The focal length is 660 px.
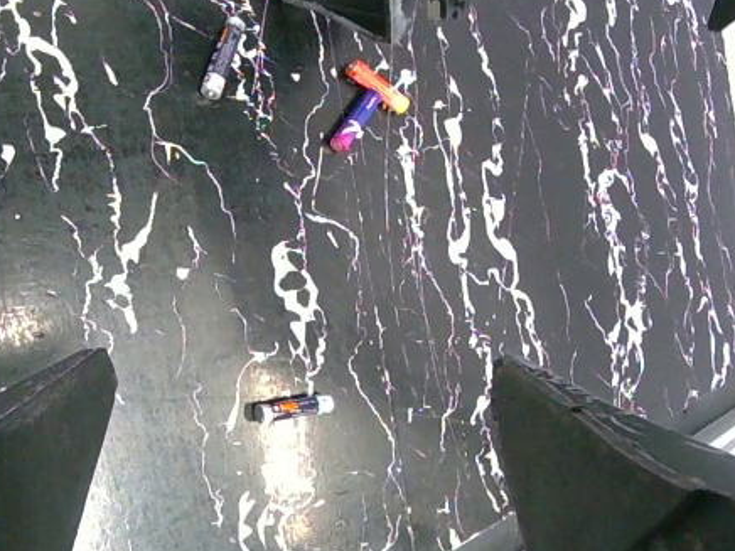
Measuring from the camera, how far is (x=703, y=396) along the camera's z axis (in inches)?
24.62

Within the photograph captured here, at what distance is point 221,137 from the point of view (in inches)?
12.58

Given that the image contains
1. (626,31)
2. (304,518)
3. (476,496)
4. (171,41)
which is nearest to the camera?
(171,41)

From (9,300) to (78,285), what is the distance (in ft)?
0.093

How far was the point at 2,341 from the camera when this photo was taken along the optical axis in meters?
0.250

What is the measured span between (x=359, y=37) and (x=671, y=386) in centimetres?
40.8

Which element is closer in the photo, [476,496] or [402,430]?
[402,430]

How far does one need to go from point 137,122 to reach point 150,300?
82mm

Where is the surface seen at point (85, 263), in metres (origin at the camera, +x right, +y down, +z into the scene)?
(-0.122, -0.005, 0.273)

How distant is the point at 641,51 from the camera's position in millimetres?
590

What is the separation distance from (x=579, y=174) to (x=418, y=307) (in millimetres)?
200

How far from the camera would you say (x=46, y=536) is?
0.107 m

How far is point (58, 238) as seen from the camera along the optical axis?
10.50 inches

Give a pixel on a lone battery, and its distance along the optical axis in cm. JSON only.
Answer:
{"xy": [289, 408], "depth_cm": 32.5}

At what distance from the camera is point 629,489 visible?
0.089m

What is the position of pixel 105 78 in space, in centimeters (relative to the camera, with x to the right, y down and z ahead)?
(-11.7, -8.8, 28.4)

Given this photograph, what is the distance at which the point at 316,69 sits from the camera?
14.20 inches

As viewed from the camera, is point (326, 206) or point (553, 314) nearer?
point (326, 206)
